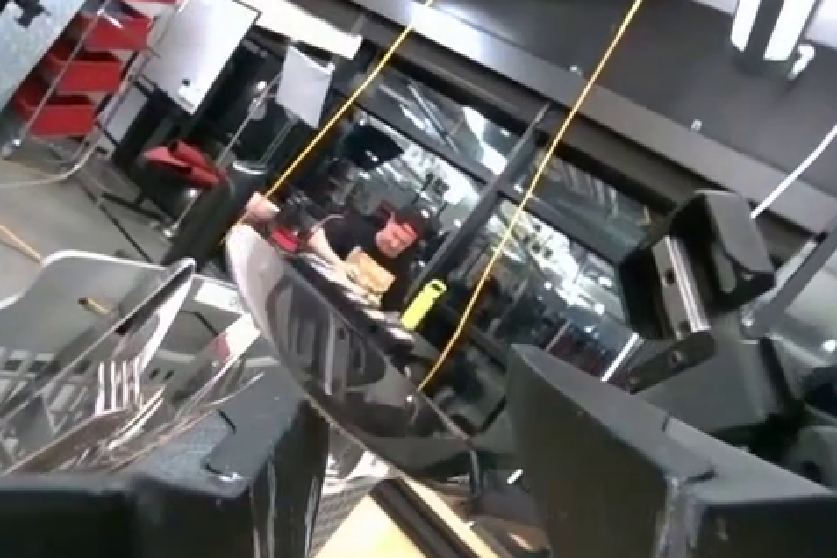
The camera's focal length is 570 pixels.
Q: Based on the wrist camera image, which vertical direction must the end effector shift to point directly at the rounded bowl at (297, 325)? Answer in a sentence.
=> The answer is up.
Q: Based on the wrist camera image, which vertical direction must the end effector shift to point directly at the shiny spoon at (321, 350)? Answer in a sentence.
=> The answer is up.
Lateral shift needed to align the end effector with the shiny spoon at (321, 350)? Tell me briefly.
=> Estimate: 1.5 cm to the left.
Tell me which way, left or right, the TCP should go for the rounded bowl at (297, 325). Answer in a sentence.
=> It's left for the rounded bowl at (297, 325).
